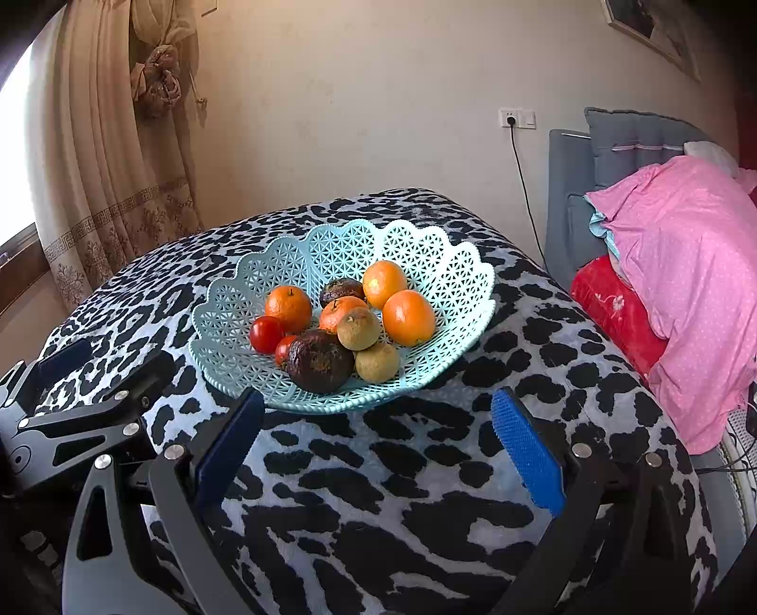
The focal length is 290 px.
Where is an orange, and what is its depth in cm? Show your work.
Location: (408, 319)
Edge pixels: (399, 292), (417, 344)
Span in pixels = √((417 - 399)² + (344 - 292)²) = 55 px
Physical span ≈ 3.9 cm
Distance from the camera = focal length · physical span / span in pixels = 290 · 3.9 / 55 = 20.6 cm
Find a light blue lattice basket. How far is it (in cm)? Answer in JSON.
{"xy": [448, 274], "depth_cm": 23.4}
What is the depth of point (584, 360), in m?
0.171
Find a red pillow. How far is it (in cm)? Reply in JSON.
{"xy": [613, 306], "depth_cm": 78.2}
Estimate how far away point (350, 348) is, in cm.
17.6
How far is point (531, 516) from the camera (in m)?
0.099
